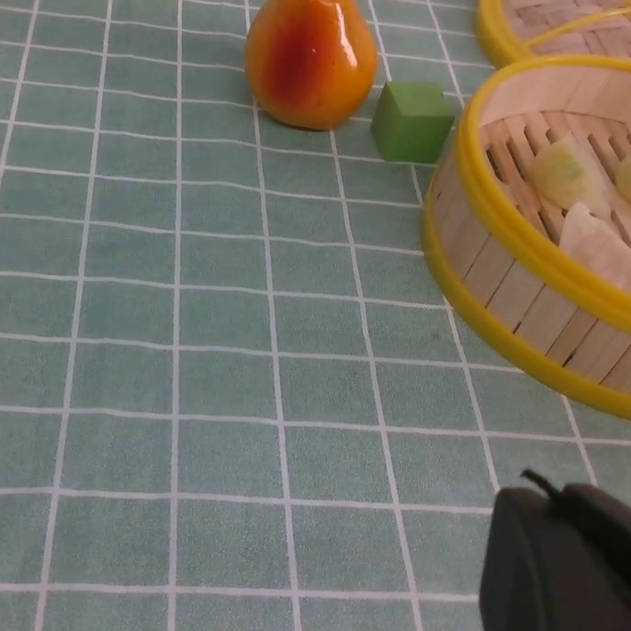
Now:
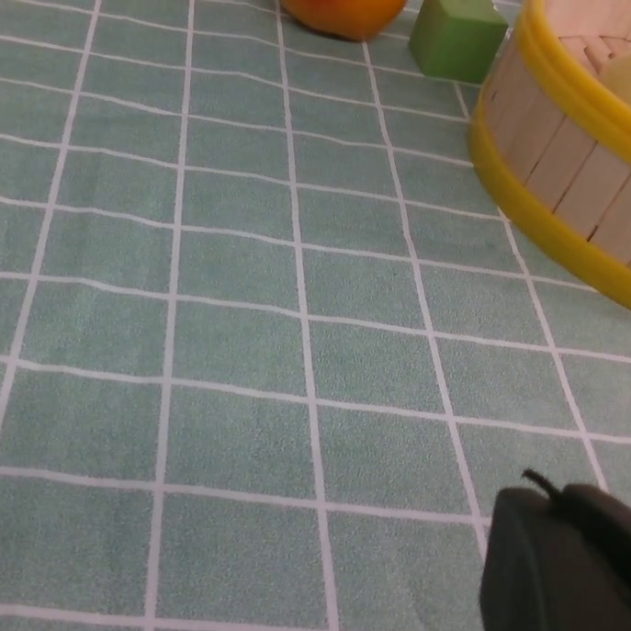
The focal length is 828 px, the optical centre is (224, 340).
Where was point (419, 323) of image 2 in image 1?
[373, 420]
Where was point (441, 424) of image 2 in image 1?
[389, 513]
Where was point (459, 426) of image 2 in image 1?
[403, 513]
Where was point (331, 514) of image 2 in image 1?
[302, 600]
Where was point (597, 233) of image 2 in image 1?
[520, 328]
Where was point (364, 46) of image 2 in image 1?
[331, 135]
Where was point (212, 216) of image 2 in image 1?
[204, 334]
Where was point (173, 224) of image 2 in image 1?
[172, 345]
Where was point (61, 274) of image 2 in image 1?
[87, 405]
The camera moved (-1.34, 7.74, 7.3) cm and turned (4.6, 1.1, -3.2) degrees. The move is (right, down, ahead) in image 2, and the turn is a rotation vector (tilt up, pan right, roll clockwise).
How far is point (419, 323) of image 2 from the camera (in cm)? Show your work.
Same point in image 1: (373, 420)
Lens distortion: small
With the camera's turn undone = (373, 420) rotated by (-4.6, -1.1, 3.2) degrees = (352, 495)
Parallax in y = 495 - 323 = 172 px
Pixels from centre = 495 - 340 = 155 px
Depth = (focal length * move down - pixels from centre * move ahead) / parallax = (828 * 7.74 - 155 * 7.3) / 172 = (6408.72 - 1131.5) / 172 = 5277.22 / 172 = 30.7 cm
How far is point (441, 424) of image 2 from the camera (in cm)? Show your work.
Same point in image 1: (389, 513)
Lens distortion: small
With the camera's turn undone = (389, 513) rotated by (-4.6, -1.1, 3.2) degrees = (364, 592)
Parallax in y = 592 - 424 = 168 px
Pixels from centre = 592 - 340 = 252 px
Depth = (focal length * move down - pixels from centre * move ahead) / parallax = (828 * 7.74 - 252 * 7.3) / 168 = (6408.72 - 1839.6) / 168 = 4569.12 / 168 = 27.2 cm
